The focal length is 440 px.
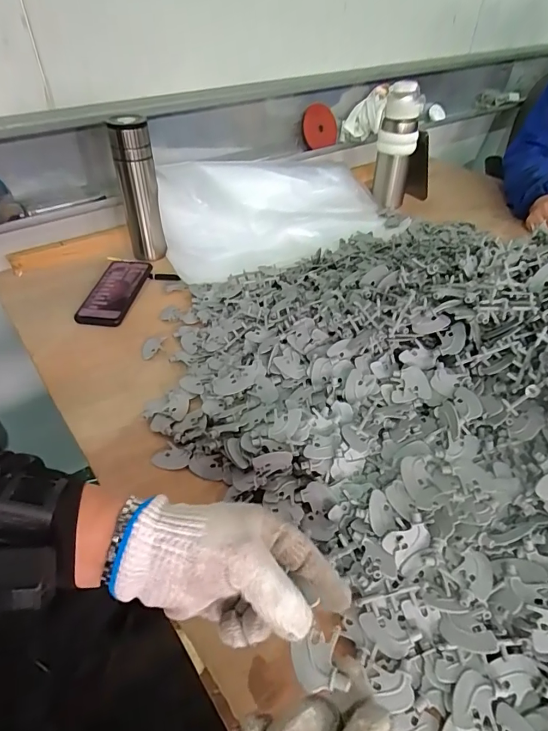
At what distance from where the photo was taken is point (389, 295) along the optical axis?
57.9 cm

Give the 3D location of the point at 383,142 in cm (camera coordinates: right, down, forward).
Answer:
(24.5, -49.7, 97.0)

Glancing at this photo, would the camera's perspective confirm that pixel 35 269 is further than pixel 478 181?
No

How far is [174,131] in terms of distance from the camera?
2.886 ft

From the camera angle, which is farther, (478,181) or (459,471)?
(478,181)

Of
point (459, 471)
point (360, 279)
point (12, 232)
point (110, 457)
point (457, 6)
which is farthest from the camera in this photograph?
point (457, 6)

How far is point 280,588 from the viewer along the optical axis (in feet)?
0.93

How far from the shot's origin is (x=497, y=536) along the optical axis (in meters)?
0.40

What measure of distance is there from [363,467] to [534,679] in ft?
0.70

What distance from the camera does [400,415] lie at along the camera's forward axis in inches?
19.48

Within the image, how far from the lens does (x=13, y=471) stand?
294 millimetres

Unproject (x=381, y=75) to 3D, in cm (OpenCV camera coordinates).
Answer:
(26.6, -71.7, 107.8)

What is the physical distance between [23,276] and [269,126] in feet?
2.36

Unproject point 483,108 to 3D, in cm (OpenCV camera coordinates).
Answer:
(69.8, -85.6, 144.9)

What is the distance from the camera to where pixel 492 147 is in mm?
1601

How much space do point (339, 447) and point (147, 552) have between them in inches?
9.54

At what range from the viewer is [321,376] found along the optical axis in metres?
0.55

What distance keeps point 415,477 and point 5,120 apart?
74.9cm

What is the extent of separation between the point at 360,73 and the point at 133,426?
1.00 metres

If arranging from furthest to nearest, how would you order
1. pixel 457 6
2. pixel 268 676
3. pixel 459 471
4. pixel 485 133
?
pixel 485 133, pixel 457 6, pixel 459 471, pixel 268 676

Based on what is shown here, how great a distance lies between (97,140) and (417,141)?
67.0 centimetres

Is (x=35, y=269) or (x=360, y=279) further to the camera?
(x=35, y=269)

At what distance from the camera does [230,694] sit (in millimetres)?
347
